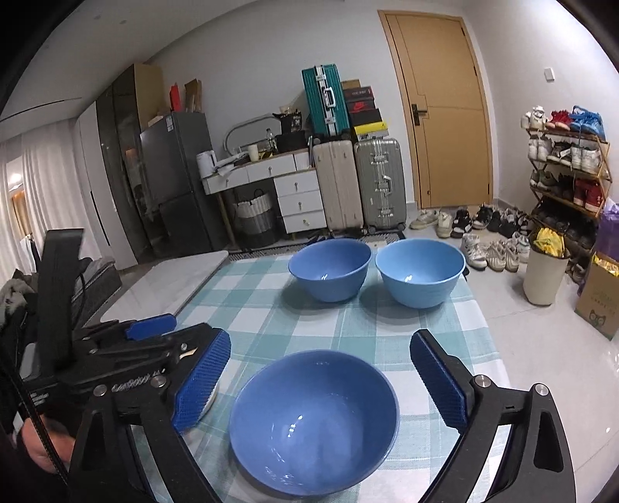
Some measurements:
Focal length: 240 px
The camera's distance to pixel (118, 222) is greater than its distance to the dark blue bowl at (313, 422) by 1.82 m.
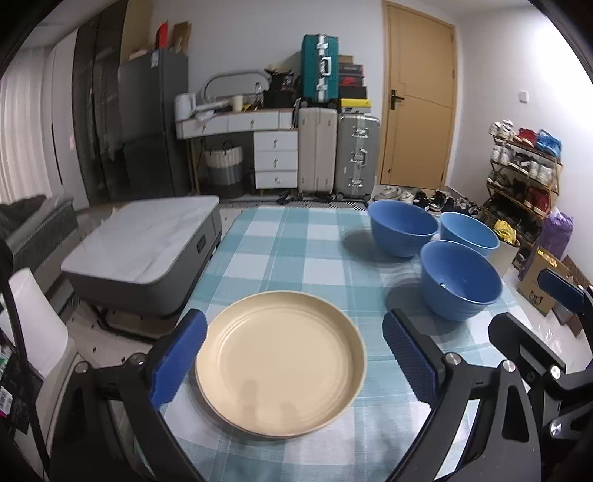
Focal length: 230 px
The camera's distance to the low grey table at (141, 241) is greater than its distance to the teal checked tablecloth at (297, 252) by 0.19 m.
